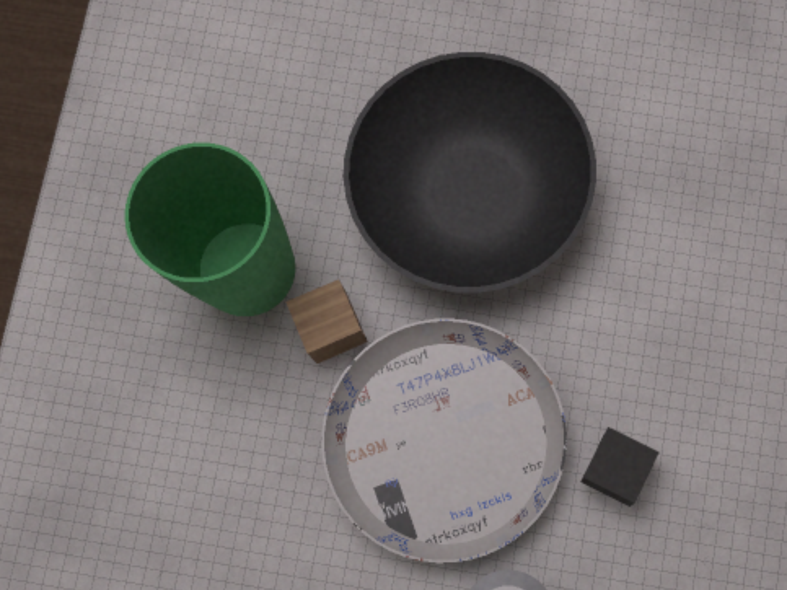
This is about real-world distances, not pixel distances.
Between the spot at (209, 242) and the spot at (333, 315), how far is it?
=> 91 mm
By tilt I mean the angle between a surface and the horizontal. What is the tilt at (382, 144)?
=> 54°
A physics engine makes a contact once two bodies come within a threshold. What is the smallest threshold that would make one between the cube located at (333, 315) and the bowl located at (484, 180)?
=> 25 mm
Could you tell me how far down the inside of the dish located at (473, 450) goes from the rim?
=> 18 mm
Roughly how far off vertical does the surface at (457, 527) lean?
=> 90°
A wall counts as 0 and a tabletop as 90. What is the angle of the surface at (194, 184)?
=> 4°
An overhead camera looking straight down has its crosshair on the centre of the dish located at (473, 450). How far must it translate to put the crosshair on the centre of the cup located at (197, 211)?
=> 147 mm
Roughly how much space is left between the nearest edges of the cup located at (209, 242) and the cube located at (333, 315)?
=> 8 mm
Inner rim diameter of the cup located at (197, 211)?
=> 64 mm
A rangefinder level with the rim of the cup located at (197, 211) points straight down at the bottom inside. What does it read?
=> 100 mm
